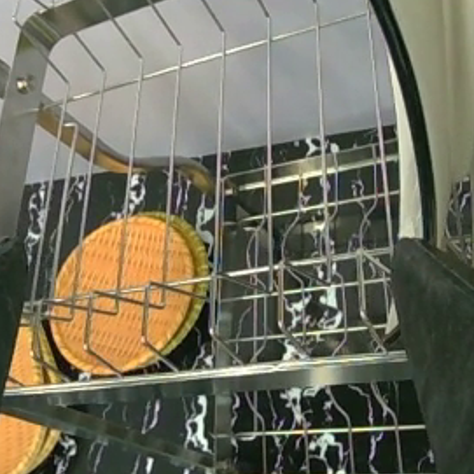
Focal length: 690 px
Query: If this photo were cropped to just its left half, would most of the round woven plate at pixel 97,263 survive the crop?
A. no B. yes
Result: B
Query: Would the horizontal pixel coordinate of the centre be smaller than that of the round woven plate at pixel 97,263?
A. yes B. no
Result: B
